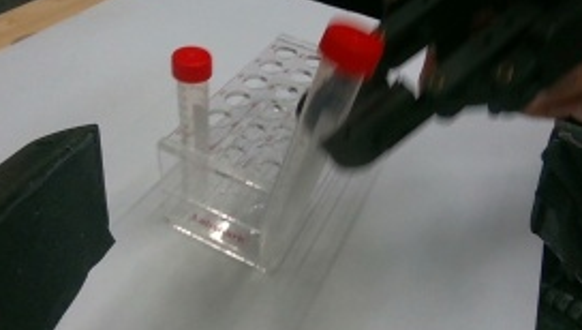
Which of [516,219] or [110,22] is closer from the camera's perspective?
[516,219]

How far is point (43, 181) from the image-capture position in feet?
0.23

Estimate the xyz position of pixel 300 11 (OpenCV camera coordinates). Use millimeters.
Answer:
(11, -188, 558)

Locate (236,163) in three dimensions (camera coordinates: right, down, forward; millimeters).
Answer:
(-31, -1, 260)

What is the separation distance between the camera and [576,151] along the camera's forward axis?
82 millimetres

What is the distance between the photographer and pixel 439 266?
31.1 centimetres

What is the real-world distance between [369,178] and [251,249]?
4.63 inches

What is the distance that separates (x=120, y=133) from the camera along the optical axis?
371 mm

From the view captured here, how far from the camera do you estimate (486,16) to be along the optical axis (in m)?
0.20

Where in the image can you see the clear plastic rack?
(272, 183)

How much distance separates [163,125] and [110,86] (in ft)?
0.25

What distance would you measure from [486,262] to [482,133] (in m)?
0.14

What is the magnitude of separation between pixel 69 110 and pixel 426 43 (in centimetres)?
30.8

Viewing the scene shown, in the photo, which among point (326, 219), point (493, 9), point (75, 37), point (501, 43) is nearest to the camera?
point (501, 43)

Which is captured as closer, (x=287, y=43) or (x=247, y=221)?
(x=247, y=221)

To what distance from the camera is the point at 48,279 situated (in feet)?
0.24

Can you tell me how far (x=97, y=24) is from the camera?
1.598 feet

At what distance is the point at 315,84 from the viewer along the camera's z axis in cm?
16.7
